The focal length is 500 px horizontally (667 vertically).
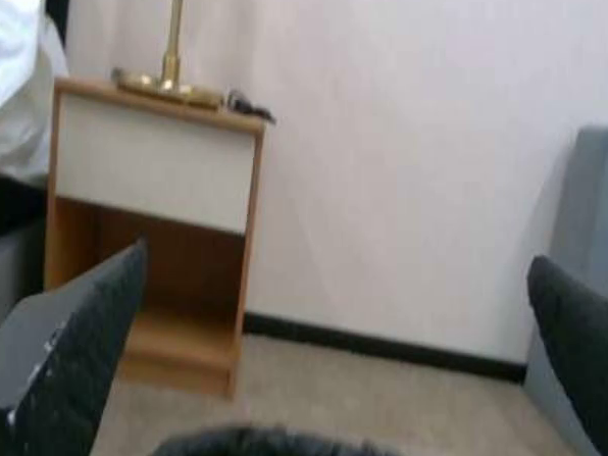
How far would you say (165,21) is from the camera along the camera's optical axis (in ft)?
4.136

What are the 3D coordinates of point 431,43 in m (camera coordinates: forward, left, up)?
(1.315, -0.329, 0.357)

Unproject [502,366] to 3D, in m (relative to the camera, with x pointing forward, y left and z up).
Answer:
(1.427, -0.574, -0.300)

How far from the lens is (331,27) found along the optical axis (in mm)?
1293

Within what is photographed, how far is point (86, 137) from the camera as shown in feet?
3.091

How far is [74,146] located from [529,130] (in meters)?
1.121

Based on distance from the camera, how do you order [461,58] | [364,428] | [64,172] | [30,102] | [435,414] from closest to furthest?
[30,102], [64,172], [364,428], [435,414], [461,58]

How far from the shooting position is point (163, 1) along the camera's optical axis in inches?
49.45

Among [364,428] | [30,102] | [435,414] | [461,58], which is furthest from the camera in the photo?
[461,58]

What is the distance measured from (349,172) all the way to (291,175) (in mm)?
154

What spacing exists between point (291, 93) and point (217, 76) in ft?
0.621

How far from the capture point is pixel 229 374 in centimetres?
103.1

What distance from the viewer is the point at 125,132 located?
94.6 centimetres

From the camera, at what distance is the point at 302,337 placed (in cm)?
136.7

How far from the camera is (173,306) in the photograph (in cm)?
121.1

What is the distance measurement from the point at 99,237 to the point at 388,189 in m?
0.749

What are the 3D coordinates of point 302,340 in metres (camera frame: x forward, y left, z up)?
(1.368, 0.002, -0.232)

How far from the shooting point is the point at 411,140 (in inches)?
52.72

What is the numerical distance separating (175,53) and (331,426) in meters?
0.673

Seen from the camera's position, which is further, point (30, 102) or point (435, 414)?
point (435, 414)

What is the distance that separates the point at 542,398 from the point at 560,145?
0.515 metres

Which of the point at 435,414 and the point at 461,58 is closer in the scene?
the point at 435,414

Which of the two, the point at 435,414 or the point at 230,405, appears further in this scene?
the point at 435,414
